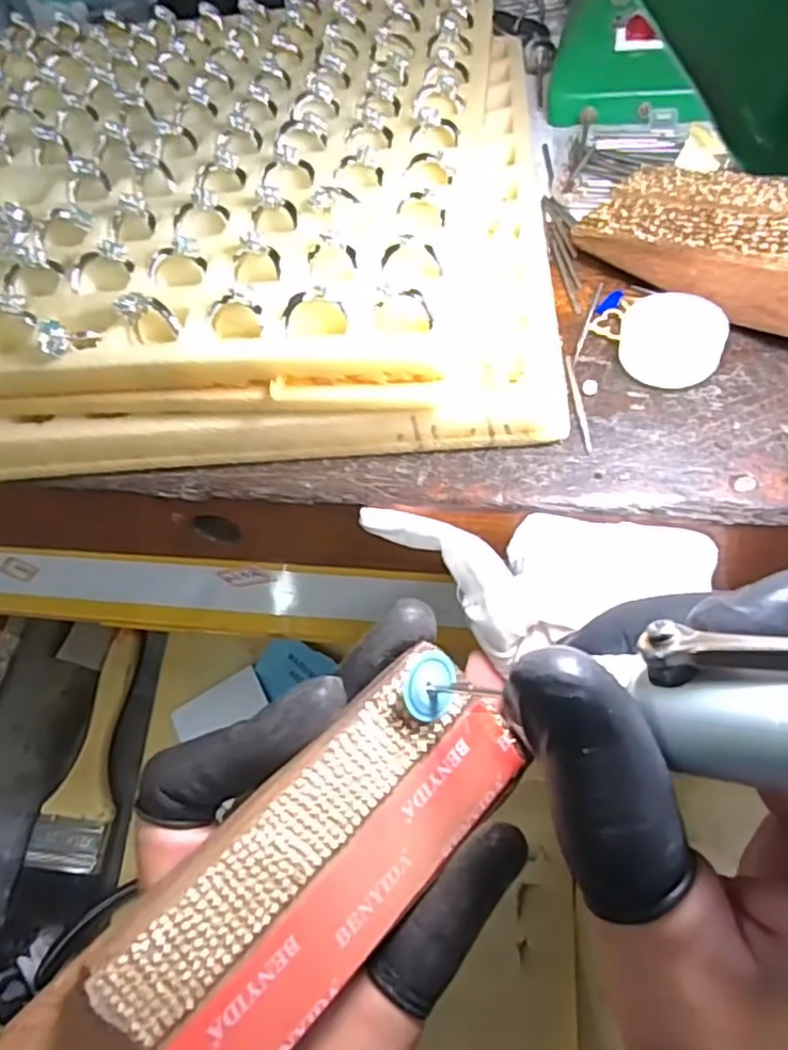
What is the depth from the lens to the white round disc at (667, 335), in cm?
21.9
